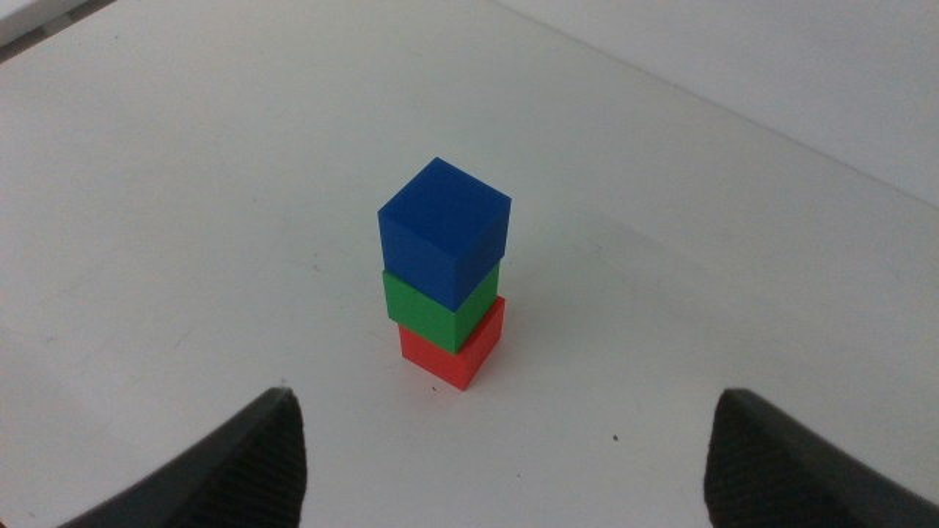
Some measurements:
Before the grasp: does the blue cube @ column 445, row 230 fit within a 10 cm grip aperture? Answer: yes
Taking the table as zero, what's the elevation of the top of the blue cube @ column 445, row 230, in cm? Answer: 15.3 cm
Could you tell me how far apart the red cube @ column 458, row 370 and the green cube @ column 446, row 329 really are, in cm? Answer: 5.5 cm
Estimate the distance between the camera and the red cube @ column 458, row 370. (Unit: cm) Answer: 42.6 cm
